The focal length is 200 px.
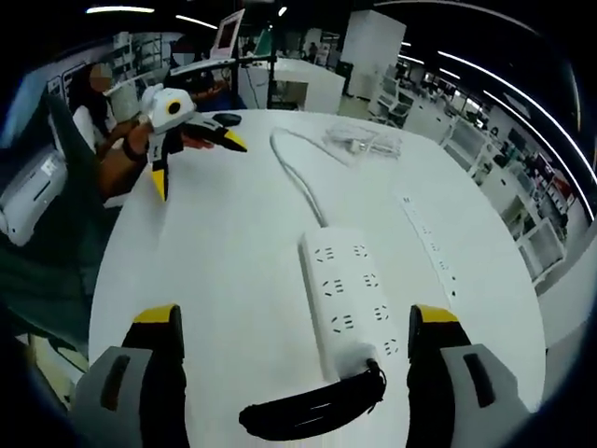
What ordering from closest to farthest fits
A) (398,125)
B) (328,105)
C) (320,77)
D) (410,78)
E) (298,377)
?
(298,377) → (320,77) → (328,105) → (398,125) → (410,78)

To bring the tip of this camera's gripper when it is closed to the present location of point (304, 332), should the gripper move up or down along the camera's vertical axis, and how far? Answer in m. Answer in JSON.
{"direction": "down", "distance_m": 0.075}

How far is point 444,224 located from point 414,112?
2.66 meters

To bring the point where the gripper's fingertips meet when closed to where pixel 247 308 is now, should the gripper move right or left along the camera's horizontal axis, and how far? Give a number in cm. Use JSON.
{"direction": "left", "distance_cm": 7.2}

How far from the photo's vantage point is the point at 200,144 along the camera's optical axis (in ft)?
1.12

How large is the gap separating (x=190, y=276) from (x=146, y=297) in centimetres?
7.5

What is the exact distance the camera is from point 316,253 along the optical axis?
0.843 ft

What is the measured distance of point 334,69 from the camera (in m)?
3.59

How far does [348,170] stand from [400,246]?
21.5 cm

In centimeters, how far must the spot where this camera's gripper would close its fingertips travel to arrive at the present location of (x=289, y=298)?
11.7

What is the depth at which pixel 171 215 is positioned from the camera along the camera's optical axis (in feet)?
0.94

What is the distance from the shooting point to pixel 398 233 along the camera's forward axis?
1.098 ft

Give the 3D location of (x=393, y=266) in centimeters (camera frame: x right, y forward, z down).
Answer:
(15.4, 28.7, 6.9)

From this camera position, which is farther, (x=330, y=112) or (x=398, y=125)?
(x=398, y=125)

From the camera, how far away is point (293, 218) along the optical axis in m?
0.32

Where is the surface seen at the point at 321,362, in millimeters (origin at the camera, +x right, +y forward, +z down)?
(28, 187, 162)

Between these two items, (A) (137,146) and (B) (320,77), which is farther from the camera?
(B) (320,77)

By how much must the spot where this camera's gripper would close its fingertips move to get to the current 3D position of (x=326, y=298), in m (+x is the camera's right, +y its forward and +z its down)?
(0.022, 0.088, 0.031)

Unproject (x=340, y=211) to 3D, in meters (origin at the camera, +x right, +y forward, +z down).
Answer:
(0.076, 0.347, -0.022)

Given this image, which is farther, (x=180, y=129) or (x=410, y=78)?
(x=410, y=78)

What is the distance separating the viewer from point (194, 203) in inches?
12.12

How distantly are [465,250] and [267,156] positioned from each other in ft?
1.71

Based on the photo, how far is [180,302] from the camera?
204mm

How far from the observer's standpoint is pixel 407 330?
220 mm

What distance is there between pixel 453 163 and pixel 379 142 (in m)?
0.54

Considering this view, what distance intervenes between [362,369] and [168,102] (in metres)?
0.47

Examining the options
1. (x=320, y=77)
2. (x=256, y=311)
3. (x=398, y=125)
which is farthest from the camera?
(x=398, y=125)
